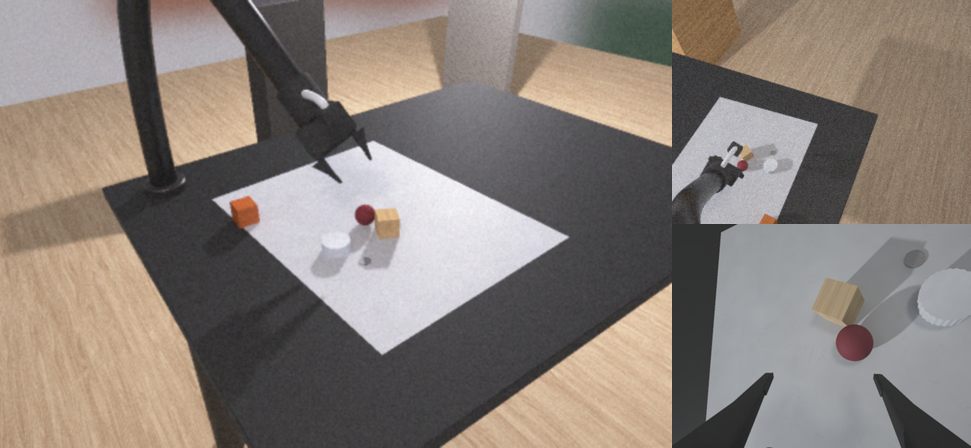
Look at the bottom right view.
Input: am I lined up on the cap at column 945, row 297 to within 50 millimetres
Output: No.
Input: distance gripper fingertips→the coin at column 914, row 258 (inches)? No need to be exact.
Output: 7 inches.
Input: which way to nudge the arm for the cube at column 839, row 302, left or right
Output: Right.
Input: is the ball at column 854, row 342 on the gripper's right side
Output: Yes.
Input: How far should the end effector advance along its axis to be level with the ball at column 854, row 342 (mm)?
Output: 58 millimetres.
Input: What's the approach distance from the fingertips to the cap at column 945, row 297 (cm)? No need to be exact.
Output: 7 centimetres.
